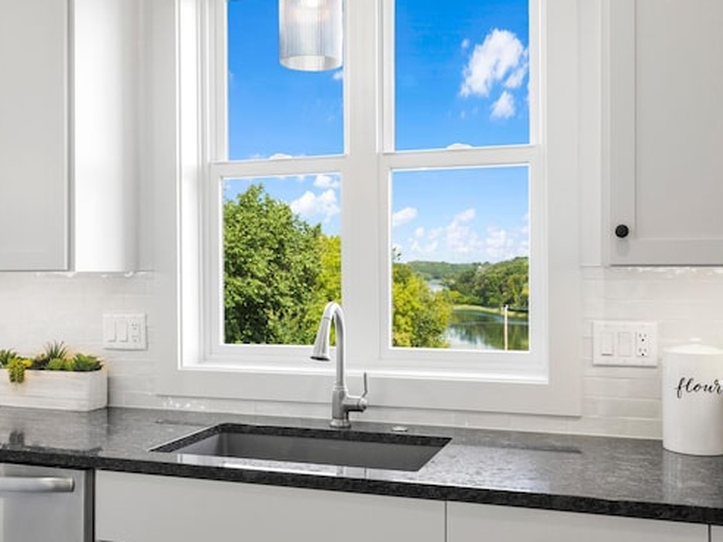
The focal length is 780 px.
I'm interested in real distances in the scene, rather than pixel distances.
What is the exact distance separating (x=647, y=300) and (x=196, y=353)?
1491 mm

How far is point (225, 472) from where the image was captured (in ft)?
6.05

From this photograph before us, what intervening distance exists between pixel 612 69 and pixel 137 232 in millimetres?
1604

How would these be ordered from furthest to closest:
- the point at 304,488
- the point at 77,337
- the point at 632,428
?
the point at 77,337
the point at 632,428
the point at 304,488

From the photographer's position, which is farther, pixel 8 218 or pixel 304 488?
pixel 8 218

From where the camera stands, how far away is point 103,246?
247 cm

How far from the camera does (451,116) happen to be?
2476 mm

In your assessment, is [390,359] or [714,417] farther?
[390,359]

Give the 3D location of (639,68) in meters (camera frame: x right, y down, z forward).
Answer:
(0.68, -0.49, 1.87)

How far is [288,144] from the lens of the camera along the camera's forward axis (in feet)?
8.75

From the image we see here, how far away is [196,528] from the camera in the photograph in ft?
6.18

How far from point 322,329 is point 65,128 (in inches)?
38.2

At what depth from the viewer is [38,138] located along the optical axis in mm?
2354

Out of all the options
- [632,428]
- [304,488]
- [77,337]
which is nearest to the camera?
[304,488]

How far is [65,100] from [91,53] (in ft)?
0.62

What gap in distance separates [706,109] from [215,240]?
1.63m

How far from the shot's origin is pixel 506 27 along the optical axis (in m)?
2.42

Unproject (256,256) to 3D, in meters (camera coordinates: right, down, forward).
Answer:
(-0.36, -0.05, 2.70)

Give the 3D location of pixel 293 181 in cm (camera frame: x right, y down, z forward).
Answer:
(-23, -31, 266)

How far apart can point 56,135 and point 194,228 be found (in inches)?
21.6

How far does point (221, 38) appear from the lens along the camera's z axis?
2742mm

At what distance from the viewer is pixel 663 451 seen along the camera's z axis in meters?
1.99

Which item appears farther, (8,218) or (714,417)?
(8,218)
